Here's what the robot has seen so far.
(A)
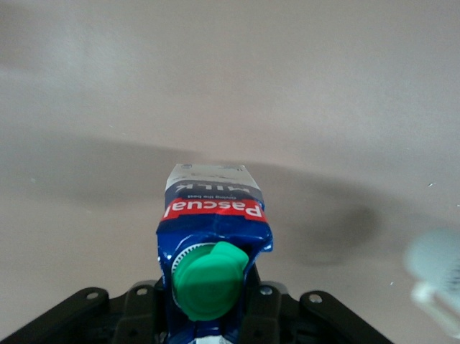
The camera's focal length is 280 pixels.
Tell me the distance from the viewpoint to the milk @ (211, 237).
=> approximately 12.0 centimetres
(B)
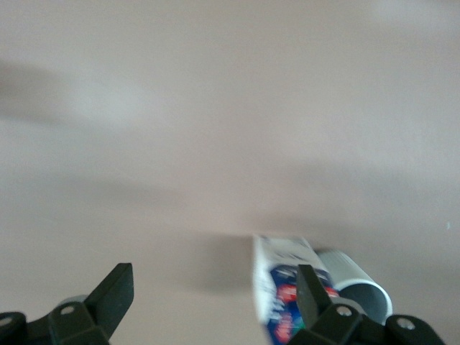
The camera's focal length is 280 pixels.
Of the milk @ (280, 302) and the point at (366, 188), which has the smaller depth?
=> the milk @ (280, 302)
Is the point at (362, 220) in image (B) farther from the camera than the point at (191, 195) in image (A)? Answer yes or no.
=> yes
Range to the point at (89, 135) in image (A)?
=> approximately 37.0 centimetres
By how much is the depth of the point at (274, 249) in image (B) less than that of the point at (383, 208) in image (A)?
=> 7.3 centimetres
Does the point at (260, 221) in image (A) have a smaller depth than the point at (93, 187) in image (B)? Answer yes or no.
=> yes
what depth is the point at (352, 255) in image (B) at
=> approximately 41.4 centimetres
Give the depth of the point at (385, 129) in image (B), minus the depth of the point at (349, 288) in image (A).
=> -8.0 centimetres
